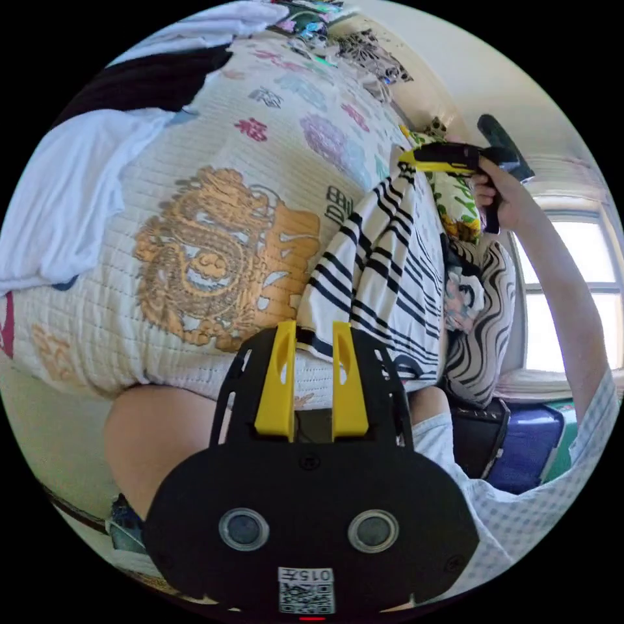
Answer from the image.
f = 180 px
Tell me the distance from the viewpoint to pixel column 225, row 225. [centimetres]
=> roughly 14.0 centimetres
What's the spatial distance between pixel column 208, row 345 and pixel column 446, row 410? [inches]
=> roughly 28.5 inches
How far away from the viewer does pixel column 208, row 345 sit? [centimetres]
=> roughly 13.3 centimetres
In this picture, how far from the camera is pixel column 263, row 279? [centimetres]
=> roughly 16.8 centimetres
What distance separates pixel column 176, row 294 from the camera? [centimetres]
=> roughly 11.4 centimetres
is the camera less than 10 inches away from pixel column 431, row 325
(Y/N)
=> N
